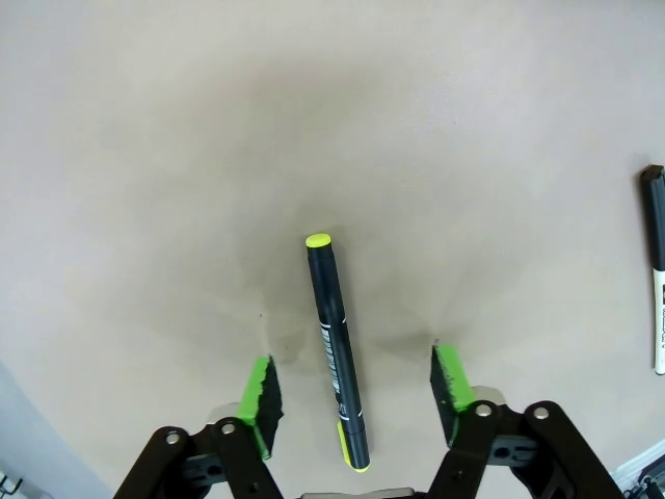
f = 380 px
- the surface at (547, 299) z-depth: 14.7 cm
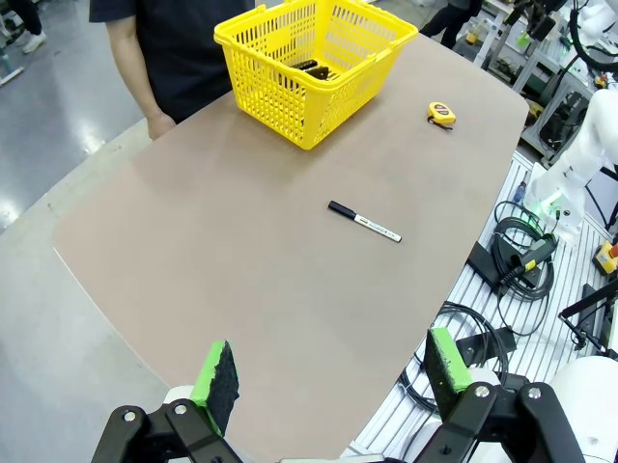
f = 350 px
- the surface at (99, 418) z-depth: 106.8 cm
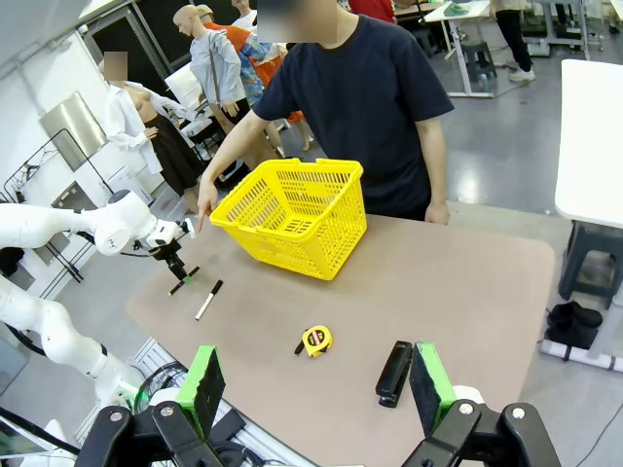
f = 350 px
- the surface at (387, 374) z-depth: 56.8 cm
